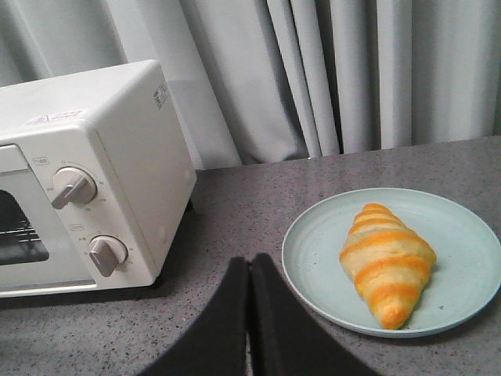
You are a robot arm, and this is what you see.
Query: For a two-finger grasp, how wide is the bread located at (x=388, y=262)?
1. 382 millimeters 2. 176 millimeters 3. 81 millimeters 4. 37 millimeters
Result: 3
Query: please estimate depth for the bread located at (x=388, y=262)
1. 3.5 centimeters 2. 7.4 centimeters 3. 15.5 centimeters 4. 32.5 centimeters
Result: 4
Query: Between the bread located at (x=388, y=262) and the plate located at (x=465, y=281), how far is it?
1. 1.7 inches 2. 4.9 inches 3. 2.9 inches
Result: 3
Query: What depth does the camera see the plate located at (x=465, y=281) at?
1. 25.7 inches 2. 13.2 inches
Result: 2
